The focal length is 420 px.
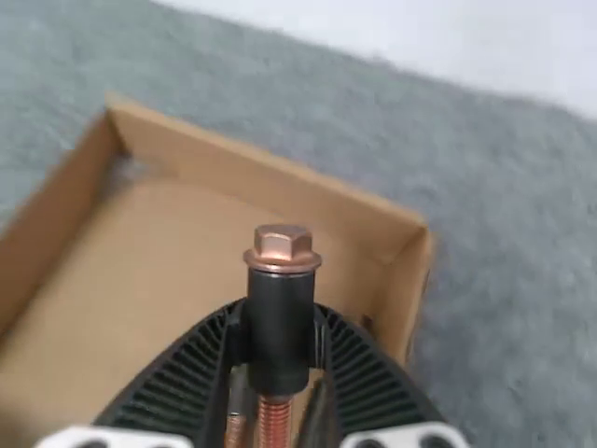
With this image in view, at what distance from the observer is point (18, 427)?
8.39 inches

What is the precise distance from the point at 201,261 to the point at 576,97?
0.35 metres

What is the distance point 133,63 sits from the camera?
0.32 meters

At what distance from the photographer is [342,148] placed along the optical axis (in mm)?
316

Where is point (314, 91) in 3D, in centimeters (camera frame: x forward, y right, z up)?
(33.4, 1.6, 10.2)

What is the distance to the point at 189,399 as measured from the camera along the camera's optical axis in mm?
83

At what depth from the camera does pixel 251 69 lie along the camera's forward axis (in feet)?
1.10

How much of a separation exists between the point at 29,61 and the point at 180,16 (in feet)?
0.39

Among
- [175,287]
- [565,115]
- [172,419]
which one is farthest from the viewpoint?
[565,115]

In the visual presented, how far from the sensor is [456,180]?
1.057 ft

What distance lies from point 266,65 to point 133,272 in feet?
0.63

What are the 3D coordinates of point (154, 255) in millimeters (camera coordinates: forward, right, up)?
(257, -85, -21)

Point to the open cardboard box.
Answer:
[281, 177]

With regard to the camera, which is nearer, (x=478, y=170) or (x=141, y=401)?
(x=141, y=401)

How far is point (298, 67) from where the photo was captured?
342 mm

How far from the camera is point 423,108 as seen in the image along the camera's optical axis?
34.2 cm

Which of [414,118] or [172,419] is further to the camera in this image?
[414,118]

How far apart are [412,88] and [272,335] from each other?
0.30 meters
